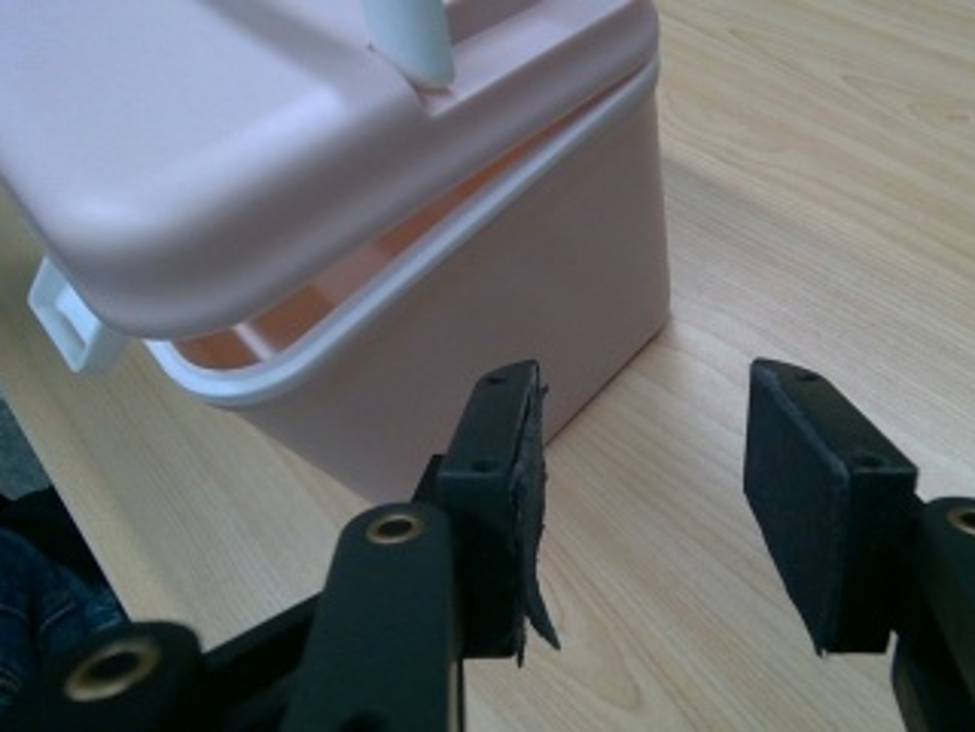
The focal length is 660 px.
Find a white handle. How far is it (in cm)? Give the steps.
Pixel: (409, 35)
Opposite edges: (373, 44), (449, 44)
Size in pixels = 449 - 373 = 76 px
Real size: about 1.6 cm
Depth = focal length * real size / size in pixels = 660 * 1.6 / 76 = 13.9 cm
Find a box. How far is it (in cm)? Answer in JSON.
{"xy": [354, 236], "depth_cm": 14.4}
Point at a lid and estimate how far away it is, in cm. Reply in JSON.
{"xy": [211, 144], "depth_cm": 12.6}
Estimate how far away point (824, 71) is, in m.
0.352
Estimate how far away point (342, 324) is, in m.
0.150
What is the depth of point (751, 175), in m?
0.325
